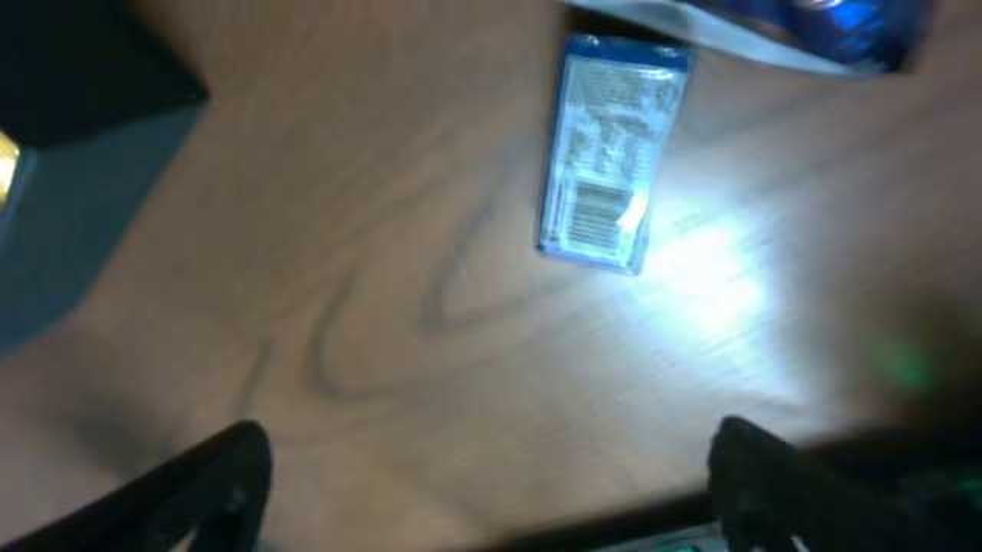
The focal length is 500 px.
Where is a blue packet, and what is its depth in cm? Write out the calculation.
Pixel: (608, 154)
Edge pixels: (592, 264), (629, 39)
Span in the image = sqrt((629 - 592)^2 + (264 - 39)^2) = 228 px
Real span ≈ 7.5 cm
Depth = focal length * real span / span in the image = 500 * 7.5 / 228 = 16.4 cm
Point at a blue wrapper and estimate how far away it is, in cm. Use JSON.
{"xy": [830, 23], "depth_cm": 12.8}
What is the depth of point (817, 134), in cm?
16.4
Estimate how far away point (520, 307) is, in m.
0.23
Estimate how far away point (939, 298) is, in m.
0.18
